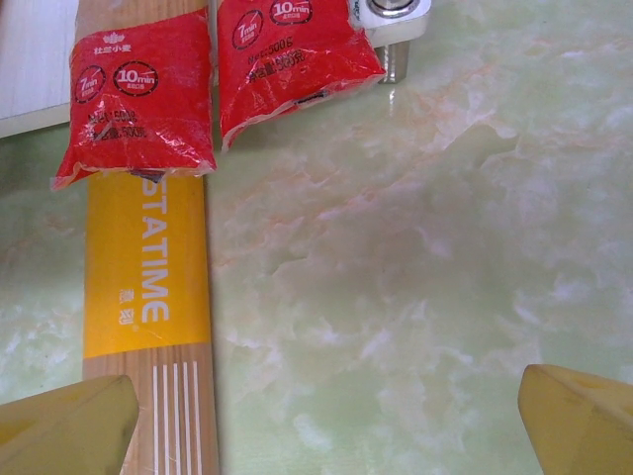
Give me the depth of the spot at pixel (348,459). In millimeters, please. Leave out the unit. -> 219
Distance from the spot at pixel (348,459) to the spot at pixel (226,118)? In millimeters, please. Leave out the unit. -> 199
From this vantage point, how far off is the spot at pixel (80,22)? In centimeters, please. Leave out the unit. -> 20.9
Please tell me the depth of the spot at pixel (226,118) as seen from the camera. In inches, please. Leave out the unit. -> 7.6
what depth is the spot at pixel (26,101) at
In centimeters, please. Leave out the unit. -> 24.4
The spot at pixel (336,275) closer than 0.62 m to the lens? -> Yep
